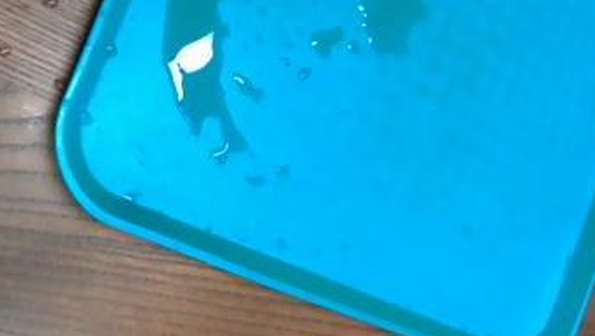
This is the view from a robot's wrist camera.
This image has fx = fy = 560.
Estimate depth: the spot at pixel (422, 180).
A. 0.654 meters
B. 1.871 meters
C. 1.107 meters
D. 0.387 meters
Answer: D
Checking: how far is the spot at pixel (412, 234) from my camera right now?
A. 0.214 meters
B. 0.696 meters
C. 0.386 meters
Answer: C
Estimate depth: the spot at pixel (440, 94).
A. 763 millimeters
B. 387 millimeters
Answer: B
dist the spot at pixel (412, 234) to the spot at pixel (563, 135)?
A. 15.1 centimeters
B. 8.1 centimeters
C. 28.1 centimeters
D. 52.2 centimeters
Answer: A
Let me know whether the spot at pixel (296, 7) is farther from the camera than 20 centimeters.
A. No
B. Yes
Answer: B
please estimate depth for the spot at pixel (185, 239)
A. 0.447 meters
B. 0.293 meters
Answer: B
